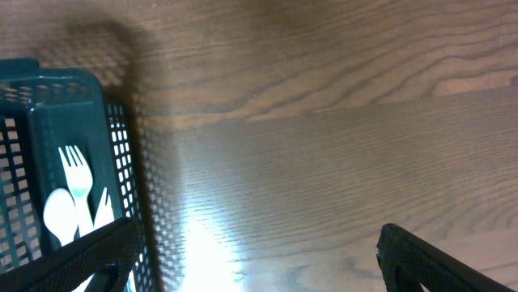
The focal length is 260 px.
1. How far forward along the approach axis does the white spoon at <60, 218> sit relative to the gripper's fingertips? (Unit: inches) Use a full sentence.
For the fingertips to be even with the white spoon at <60, 218>, the arm must advance 5.6 in.
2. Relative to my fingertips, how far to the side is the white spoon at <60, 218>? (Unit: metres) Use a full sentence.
Measured sideways from the fingers, the position of the white spoon at <60, 218> is 0.206 m to the left.
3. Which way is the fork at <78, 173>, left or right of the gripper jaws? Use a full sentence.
To center on the fork at <78, 173>, the arm must translate left.
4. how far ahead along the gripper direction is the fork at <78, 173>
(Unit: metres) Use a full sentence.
Looking down the gripper's axis, the fingertips are behind the fork at <78, 173> by 0.163 m.
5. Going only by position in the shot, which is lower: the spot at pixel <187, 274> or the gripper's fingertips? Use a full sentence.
The spot at pixel <187, 274> is lower in the shot.
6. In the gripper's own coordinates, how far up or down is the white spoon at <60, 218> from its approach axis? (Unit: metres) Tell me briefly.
Move the gripper 0.111 m down.
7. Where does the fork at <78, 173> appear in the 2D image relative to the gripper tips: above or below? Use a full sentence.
The fork at <78, 173> appears above the gripper tips in the 2D image.
